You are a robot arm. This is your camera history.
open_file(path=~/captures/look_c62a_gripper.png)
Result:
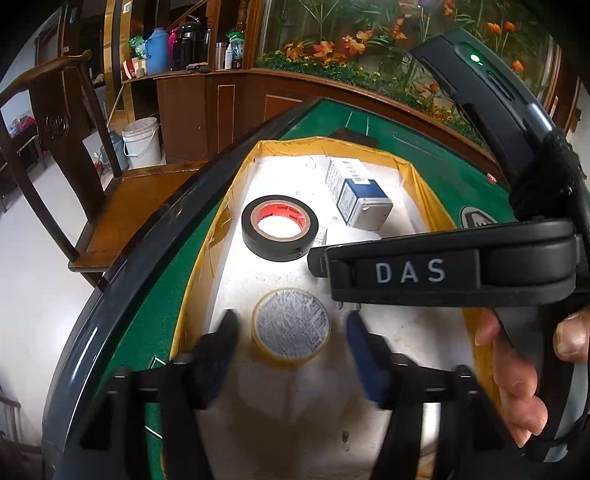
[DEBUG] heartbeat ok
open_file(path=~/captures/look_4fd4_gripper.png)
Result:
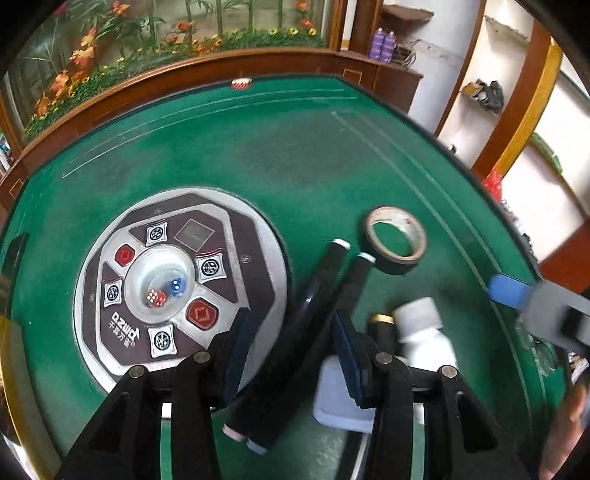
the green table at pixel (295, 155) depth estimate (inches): 9.0
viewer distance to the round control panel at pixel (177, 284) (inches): 5.8
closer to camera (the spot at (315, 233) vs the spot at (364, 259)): spot at (364, 259)
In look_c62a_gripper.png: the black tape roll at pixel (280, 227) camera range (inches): 7.1
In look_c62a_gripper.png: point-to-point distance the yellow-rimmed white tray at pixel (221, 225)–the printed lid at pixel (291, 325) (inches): 3.1
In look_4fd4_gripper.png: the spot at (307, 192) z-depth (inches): 7.9
